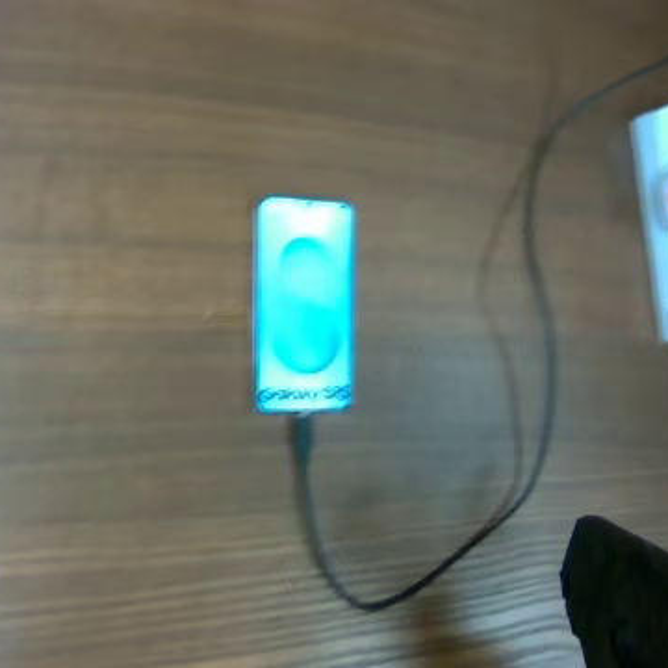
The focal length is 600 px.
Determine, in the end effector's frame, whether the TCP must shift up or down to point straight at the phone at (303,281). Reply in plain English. To aim directly at the phone at (303,281), the end effector must shift, in its own frame, down.
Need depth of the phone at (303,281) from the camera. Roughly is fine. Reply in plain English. The range from the camera to the phone at (303,281) is 41 centimetres.
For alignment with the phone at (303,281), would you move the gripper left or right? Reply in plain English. The lateral correction needed for the phone at (303,281) is to the right.
